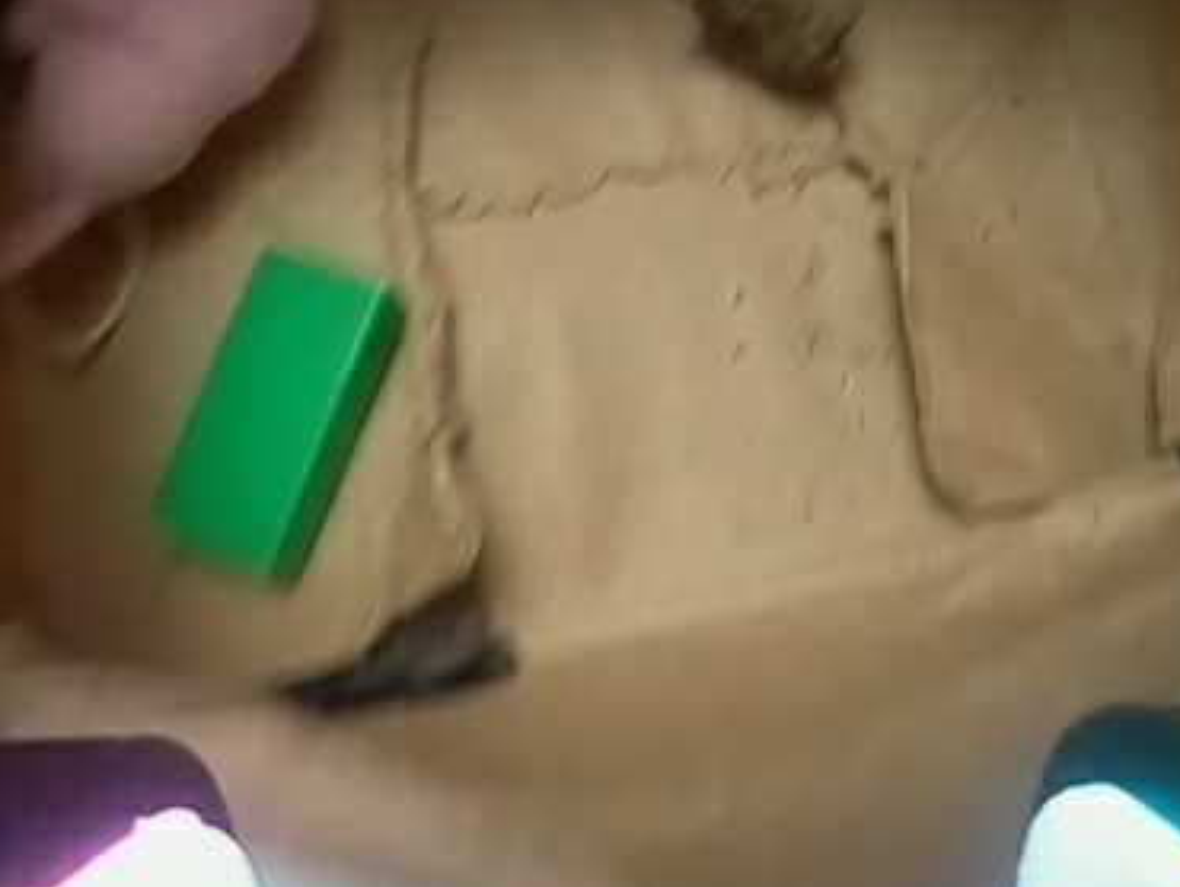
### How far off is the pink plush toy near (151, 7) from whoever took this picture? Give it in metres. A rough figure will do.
0.20 m

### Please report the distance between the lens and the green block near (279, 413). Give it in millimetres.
214 mm

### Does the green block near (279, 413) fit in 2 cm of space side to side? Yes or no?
no

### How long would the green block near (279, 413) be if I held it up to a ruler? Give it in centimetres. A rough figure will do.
7 cm

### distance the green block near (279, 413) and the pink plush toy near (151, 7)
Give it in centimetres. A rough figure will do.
8 cm

